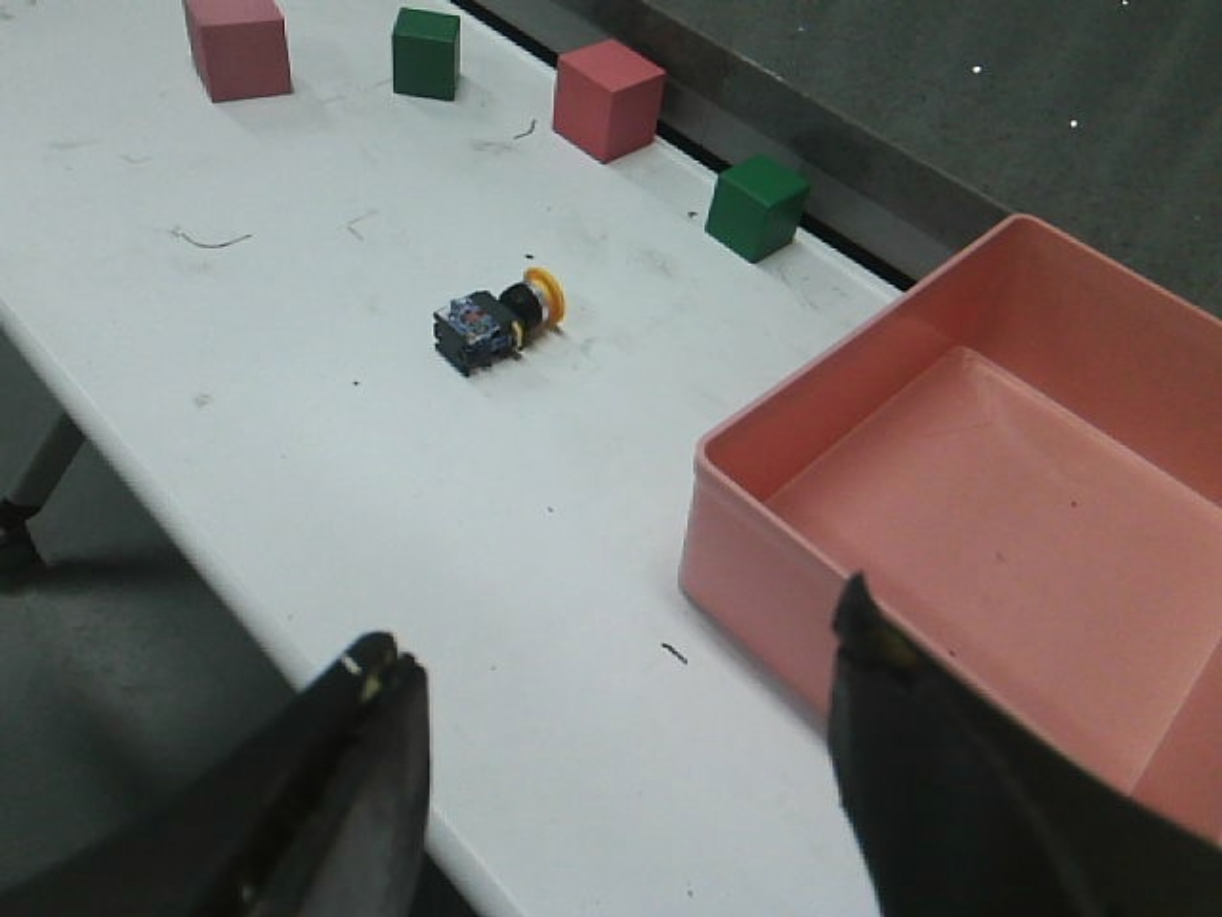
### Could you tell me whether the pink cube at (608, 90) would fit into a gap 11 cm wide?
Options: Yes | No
Yes

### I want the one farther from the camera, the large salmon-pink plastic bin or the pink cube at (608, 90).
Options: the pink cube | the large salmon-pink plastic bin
the pink cube

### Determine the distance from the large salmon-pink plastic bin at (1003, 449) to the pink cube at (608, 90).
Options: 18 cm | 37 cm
37 cm

